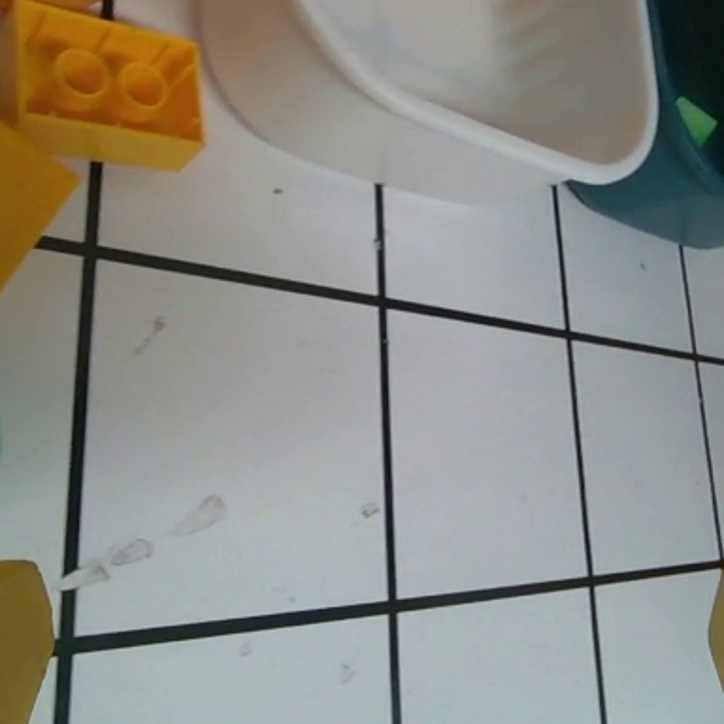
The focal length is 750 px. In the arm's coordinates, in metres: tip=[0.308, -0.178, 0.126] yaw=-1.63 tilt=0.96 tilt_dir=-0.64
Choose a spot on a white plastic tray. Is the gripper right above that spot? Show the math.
White plastic tray: pixel (336, 80)
Where the gripper would land: (82, 577)
Gap right in the picture ≈ 0.033 m
Gap up in the picture ≈ 0.123 m
Picture right, in the arm's axes = (cos(yaw), sin(yaw)) = (cos(-1.63), sin(-1.63)) = (-0.059, -0.998)
Picture up, in the arm's axes = (-sin(yaw), cos(yaw)) = (0.998, -0.059)
Move = gap right × picture right + gap up × picture up = 0.033 × (-0.059, -0.998) + 0.123 × (0.998, -0.059) = (0.121, -0.040) m
New position = tip + move = (0.308, -0.178) + (0.121, -0.040) = (0.429, -0.218) m
Length of the move = √(0.121² + (-0.040)²) = 0.127 m
Lined up (within 0.02 m)? 0.127 ≥ 0.02, so no
